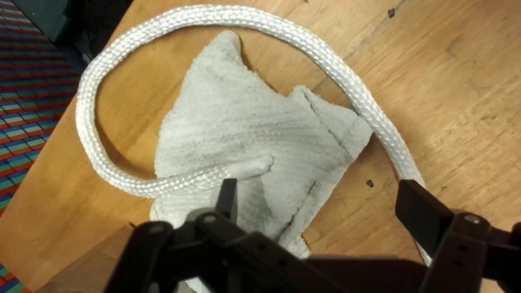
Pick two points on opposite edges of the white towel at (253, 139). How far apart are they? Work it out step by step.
Physical span ≈ 11.5 cm
Edges: (179, 95), (333, 188)
Span in the image = sqrt((333 - 179)^2 + (188 - 95)^2) = 180 px
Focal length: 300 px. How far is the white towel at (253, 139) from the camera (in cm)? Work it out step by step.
Depth = focal length * physical span / span in the image = 300 * 11.5 / 180 = 19.2 cm
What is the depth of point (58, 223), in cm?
30.8
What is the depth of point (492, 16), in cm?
17.4
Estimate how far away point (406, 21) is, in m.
0.18
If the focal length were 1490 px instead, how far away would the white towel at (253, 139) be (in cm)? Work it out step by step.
Depth = focal length * physical span / span in the image = 1490 * 11.5 / 180 = 95.2 cm
